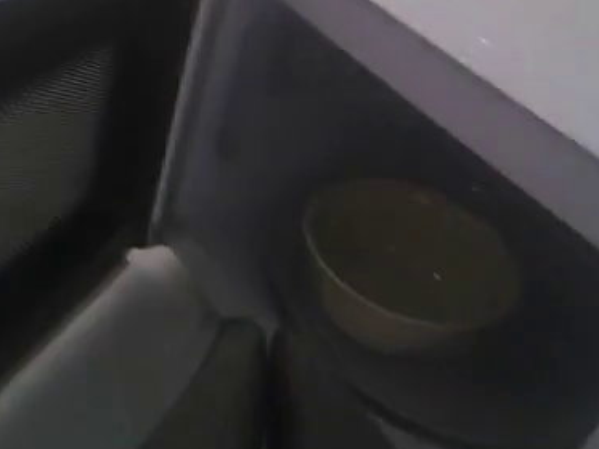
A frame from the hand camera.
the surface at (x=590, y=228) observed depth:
278 millimetres
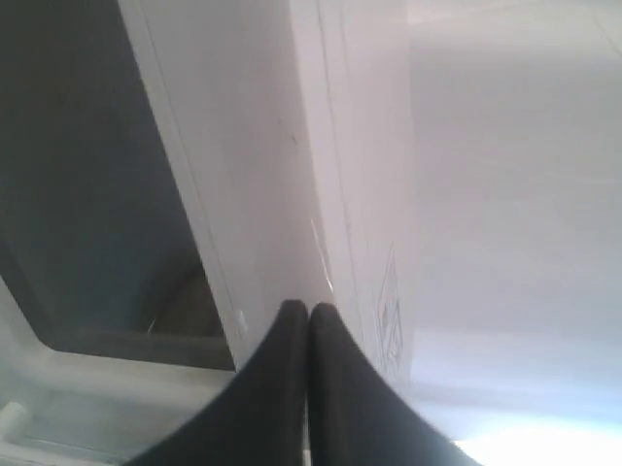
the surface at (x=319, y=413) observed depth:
81 millimetres
